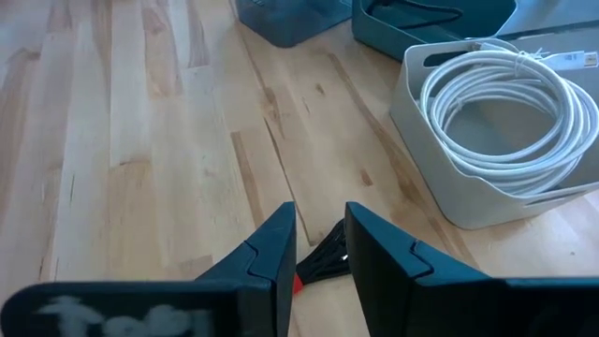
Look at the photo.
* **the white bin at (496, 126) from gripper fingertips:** 0.355 m
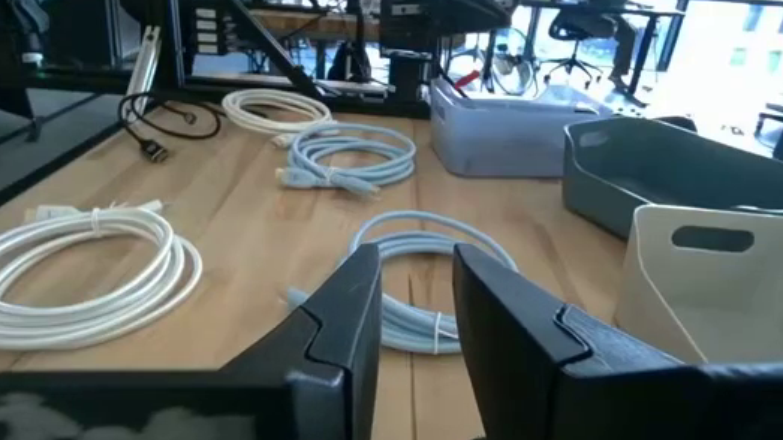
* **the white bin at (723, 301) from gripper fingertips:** 0.348 m
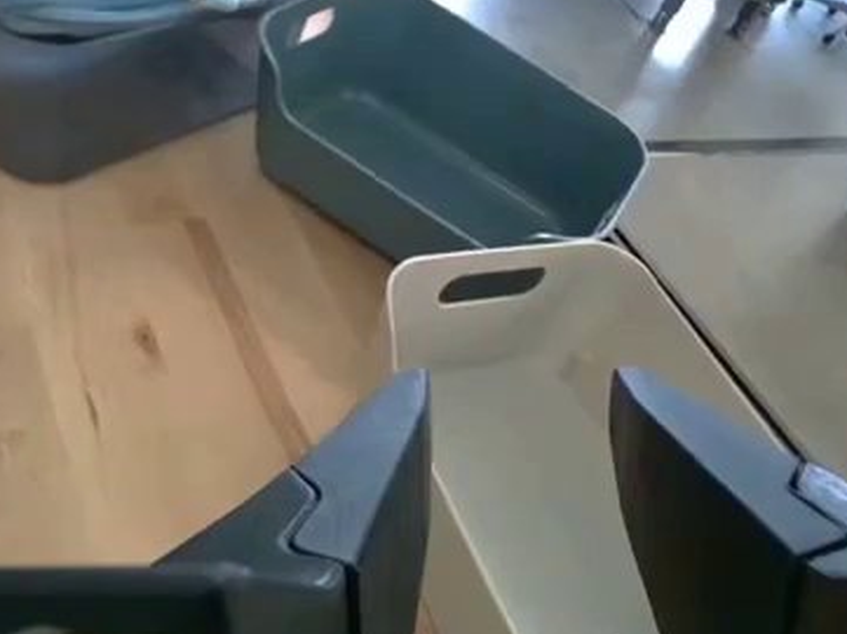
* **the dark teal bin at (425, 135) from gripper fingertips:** 0.406 m
